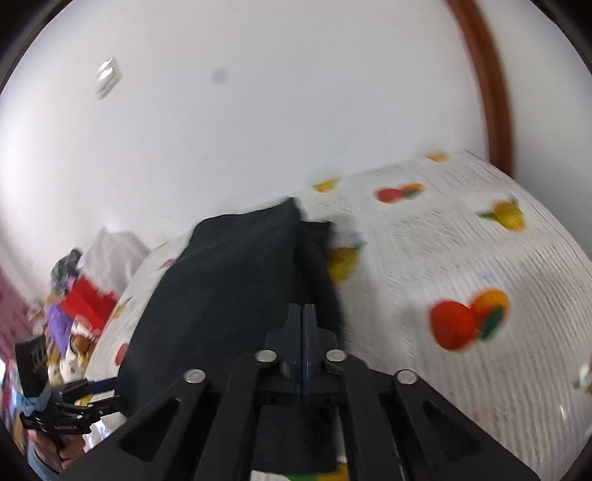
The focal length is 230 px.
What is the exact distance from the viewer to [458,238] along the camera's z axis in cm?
21.4

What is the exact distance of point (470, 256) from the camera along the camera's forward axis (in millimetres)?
190

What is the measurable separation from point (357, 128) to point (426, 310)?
1.181ft

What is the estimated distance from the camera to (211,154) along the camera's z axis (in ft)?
1.419

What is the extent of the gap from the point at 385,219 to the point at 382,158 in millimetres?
204

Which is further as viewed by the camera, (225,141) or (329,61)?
(225,141)

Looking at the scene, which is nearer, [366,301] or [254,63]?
[366,301]

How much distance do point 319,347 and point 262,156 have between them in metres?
0.429

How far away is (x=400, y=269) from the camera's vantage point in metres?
0.219

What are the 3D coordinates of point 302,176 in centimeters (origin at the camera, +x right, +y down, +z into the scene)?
(0.5, -15.7, 45.8)

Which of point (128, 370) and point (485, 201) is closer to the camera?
point (128, 370)

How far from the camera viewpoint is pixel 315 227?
12.58 inches

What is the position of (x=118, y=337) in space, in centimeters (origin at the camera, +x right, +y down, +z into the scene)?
(-35.7, 16.9, 32.1)

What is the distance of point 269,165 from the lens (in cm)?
44.6

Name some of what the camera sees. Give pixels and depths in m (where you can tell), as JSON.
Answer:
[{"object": "garment", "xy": [222, 289]}, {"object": "white bag", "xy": [111, 251], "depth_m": 0.516}]

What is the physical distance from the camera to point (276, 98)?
1.174 ft

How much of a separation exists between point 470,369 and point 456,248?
0.440 feet

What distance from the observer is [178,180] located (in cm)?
46.8
